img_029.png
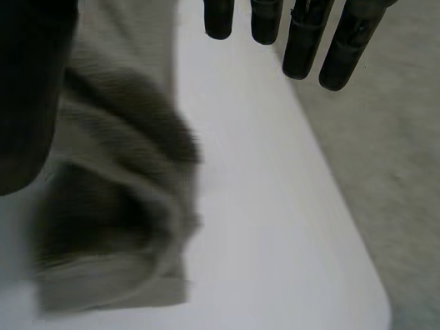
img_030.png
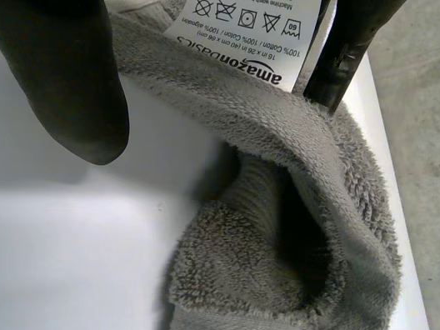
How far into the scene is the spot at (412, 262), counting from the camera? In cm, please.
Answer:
approximately 60.8 centimetres
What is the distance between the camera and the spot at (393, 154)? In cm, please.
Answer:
approximately 65.5 centimetres
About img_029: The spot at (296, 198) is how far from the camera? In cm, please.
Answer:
approximately 50.3 centimetres
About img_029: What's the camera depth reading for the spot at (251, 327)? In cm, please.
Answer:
approximately 31.2 centimetres
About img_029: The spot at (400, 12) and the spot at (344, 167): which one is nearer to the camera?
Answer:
the spot at (400, 12)
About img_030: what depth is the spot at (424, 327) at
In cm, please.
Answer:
approximately 57.0 centimetres
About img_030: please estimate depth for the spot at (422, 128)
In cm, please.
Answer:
approximately 63.0 centimetres
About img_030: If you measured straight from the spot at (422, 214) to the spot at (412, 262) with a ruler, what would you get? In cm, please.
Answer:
approximately 8.7 centimetres
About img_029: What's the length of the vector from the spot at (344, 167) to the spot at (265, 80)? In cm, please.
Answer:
approximately 24.5 centimetres
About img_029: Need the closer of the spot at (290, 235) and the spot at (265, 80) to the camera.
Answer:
the spot at (290, 235)
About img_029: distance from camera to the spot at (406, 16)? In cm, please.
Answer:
approximately 58.9 centimetres
